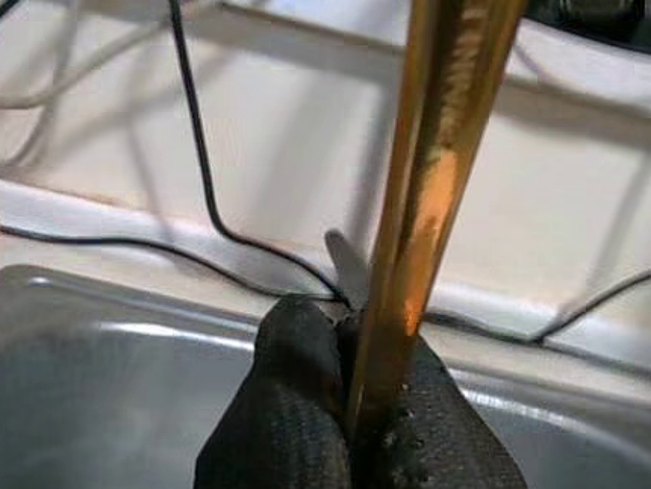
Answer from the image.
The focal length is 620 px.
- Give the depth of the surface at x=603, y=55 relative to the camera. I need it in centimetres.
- 43.1 cm
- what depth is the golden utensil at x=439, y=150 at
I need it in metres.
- 0.058 m
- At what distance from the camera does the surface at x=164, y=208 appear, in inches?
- 19.5 in
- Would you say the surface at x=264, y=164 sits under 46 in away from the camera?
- yes
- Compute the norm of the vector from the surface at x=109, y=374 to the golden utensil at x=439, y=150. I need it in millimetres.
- 384 mm
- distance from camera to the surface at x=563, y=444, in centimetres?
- 42.8 cm
